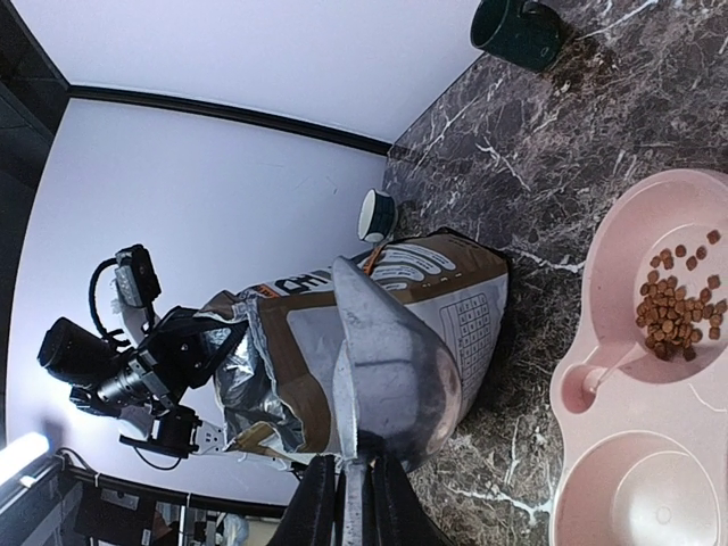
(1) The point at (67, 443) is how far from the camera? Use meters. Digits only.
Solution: 0.760
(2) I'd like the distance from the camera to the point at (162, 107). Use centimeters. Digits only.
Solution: 88.9
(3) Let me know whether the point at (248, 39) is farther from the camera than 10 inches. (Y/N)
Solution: Y
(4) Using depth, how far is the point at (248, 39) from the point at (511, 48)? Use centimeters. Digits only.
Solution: 52.4
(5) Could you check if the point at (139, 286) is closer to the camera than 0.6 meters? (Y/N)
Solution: Y
